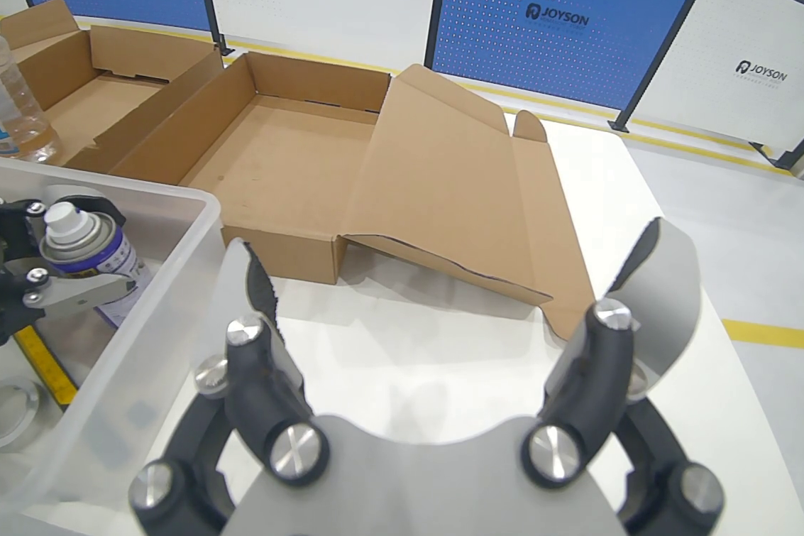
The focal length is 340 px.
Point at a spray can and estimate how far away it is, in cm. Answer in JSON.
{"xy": [84, 244], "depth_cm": 19.7}
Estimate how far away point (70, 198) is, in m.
0.21
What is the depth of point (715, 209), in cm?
192.3
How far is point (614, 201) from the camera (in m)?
0.48
